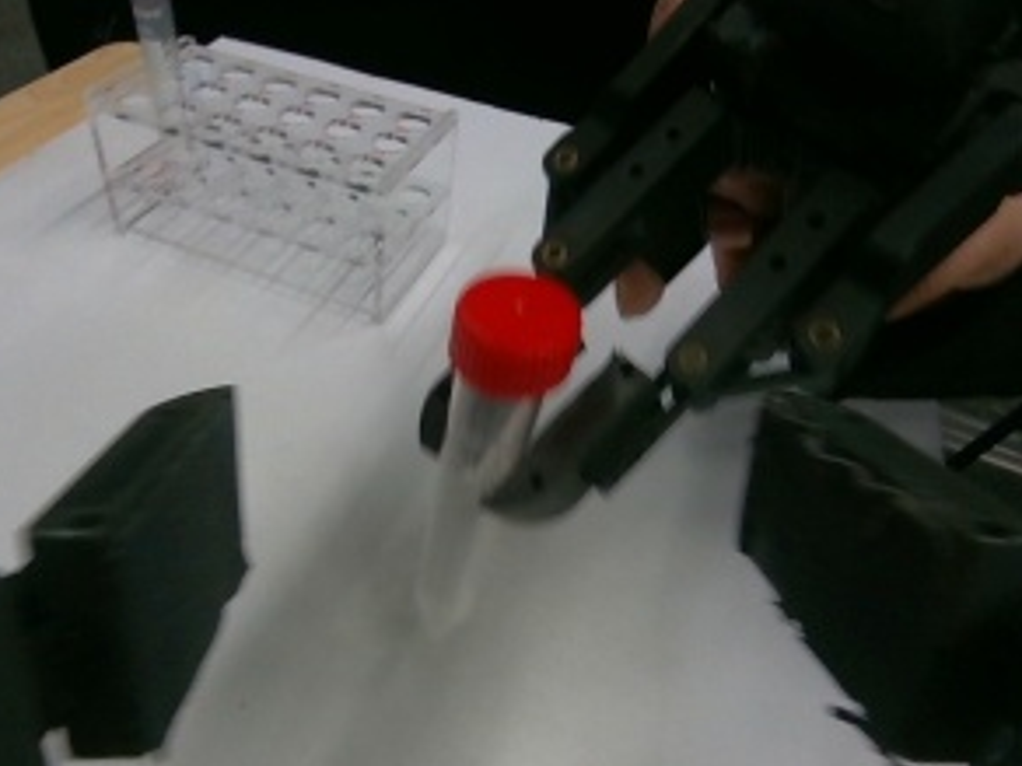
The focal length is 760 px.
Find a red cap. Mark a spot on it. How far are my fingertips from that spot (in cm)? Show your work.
Where the fingertips would meet: pixel (493, 458), depth ≈ 11.2 cm
Red cap: pixel (519, 316), depth ≈ 12.7 cm
Forward = object depth - fingertip depth = 12.7 - 11.2 = 1.5 cm
Right of the fingertips ≈ 0.6 cm
Down from the fingertips ≈ -2.3 cm
Distance = sqrt(forward^2 + right^2 + down^2) = sqrt(1.5^2 + 0.6^2 + (-2.3)^2) = 2.8 cm
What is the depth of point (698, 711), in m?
0.241
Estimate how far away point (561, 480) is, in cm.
14.6
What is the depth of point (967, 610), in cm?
6.4
